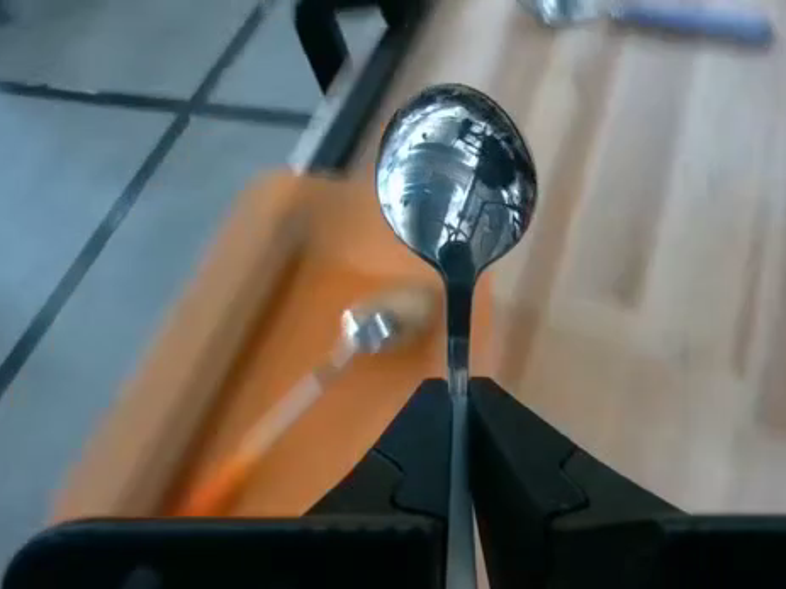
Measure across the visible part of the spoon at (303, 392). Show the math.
Physical size ≈ 15.3 cm
Endpoints: (184, 500), (421, 287)
Size in pixels = sqrt((421 - 184)^2 + (500 - 287)^2) = 319 px
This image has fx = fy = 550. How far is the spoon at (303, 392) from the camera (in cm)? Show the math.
Distance from the camera = focal length * physical size / size in pixels = 550 * 15.3 / 319 = 26.4 cm
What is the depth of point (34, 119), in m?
2.122
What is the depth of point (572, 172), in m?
0.304
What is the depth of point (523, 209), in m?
0.109
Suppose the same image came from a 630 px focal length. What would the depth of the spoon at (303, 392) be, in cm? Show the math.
Distance from the camera = focal length * physical size / size in pixels = 630 * 15.3 / 319 = 30.2 cm
